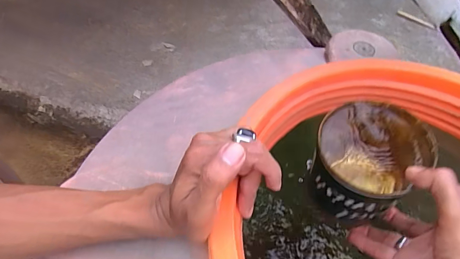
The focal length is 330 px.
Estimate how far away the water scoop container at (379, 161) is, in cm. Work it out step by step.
Edges: (312, 162), (437, 162)
Physical size ≈ 12.9 cm
Size in pixels = 437 - 312 = 125 px
Depth = focal length * physical size / size in pixels = 330 * 12.9 / 125 = 34.1 cm
